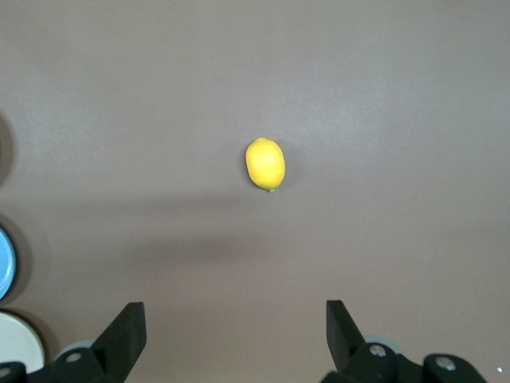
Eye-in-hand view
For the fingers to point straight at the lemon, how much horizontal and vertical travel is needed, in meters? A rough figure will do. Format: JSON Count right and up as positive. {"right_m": 0.03, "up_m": 0.08}
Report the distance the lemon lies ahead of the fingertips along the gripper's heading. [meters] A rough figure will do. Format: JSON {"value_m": 0.33}
